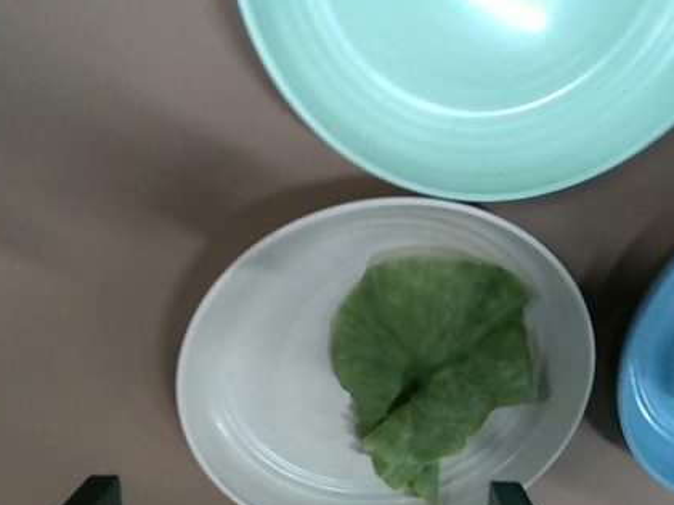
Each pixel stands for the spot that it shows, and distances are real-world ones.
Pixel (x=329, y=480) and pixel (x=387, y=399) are seven centimetres apart.
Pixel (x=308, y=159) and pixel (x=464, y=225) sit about seven centimetres from each other.
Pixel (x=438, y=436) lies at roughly thirty-one centimetres from the camera.
